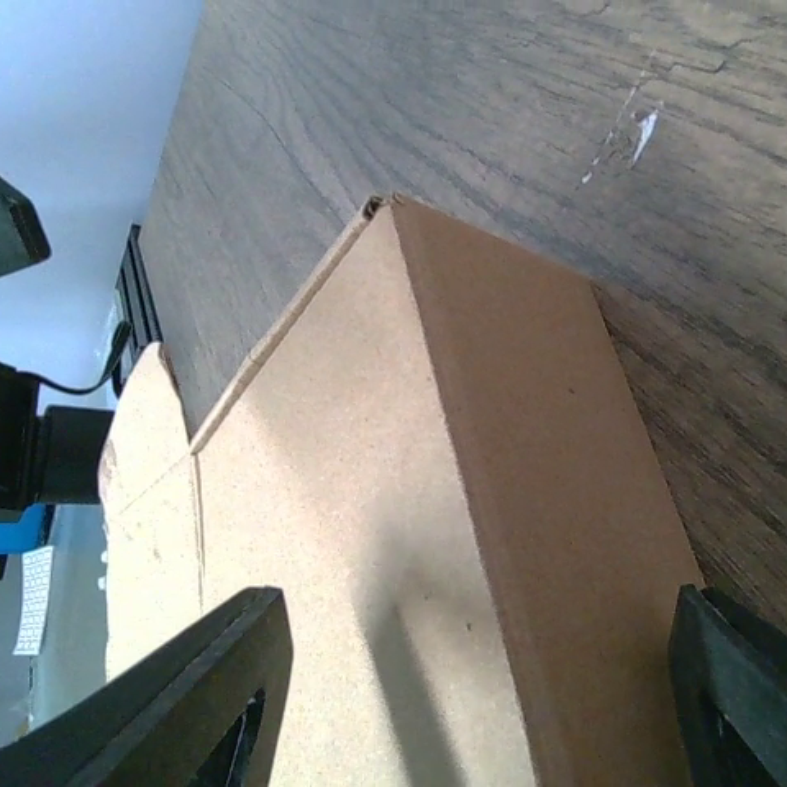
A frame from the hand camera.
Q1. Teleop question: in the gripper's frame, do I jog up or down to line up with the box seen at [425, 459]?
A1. up

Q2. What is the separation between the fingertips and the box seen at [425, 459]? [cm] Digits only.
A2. 2.6

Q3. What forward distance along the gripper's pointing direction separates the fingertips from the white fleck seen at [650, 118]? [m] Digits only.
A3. 0.088

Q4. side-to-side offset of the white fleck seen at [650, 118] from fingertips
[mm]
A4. right: 38

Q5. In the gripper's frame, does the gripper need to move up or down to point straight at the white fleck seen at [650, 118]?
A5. up

